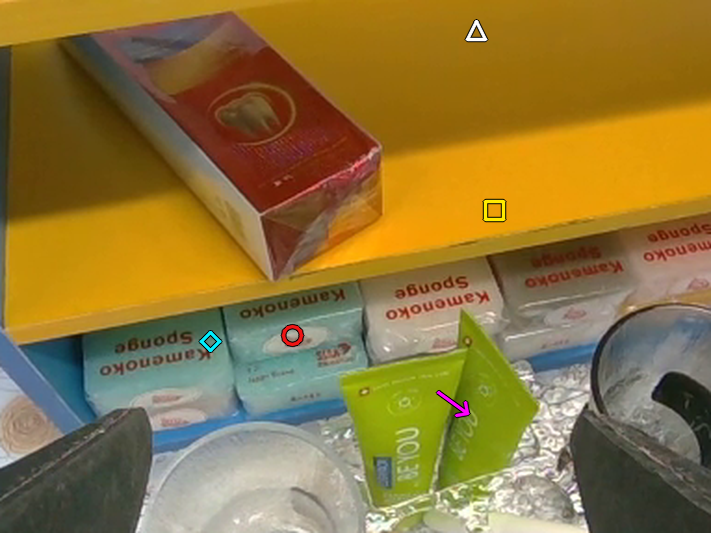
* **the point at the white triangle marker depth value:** 37.4 cm
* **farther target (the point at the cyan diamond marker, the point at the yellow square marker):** the point at the cyan diamond marker
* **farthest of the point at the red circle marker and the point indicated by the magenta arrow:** the point at the red circle marker
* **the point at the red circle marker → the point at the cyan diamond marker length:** 4.1 cm
